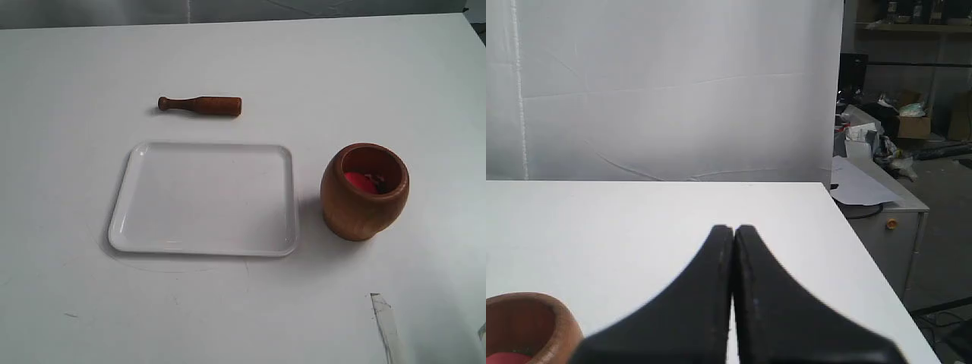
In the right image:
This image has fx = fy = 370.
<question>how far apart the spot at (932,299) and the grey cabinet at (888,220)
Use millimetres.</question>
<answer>about 552 mm</answer>
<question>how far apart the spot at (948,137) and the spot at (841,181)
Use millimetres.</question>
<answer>about 1548 mm</answer>
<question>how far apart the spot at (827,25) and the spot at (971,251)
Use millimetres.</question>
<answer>about 1356 mm</answer>
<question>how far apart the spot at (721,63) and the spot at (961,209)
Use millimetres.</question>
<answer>about 1743 mm</answer>
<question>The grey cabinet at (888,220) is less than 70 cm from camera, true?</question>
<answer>no</answer>
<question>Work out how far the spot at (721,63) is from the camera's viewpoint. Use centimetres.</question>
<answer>about 75.5 cm</answer>
